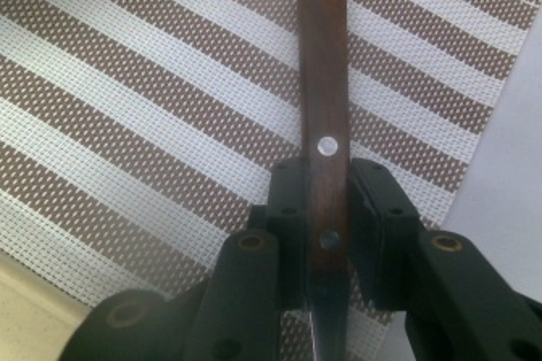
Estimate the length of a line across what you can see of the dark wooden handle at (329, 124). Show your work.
True size ≈ 1.1 cm
Endpoints: (303, 125), (348, 124)
Apparent size = √((348 - 303)² + (125 - 124)²) = 45 px
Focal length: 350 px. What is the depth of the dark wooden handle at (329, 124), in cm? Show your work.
Distance from the camera = focal length · true size / apparent size = 350 · 1.1 / 45 = 8.6 cm
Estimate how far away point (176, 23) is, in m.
0.117
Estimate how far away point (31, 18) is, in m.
0.114
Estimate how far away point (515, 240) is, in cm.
11.0
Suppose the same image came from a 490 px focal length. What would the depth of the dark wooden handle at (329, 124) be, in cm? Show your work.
Distance from the camera = focal length · true size / apparent size = 490 · 1.1 / 45 = 12.0 cm
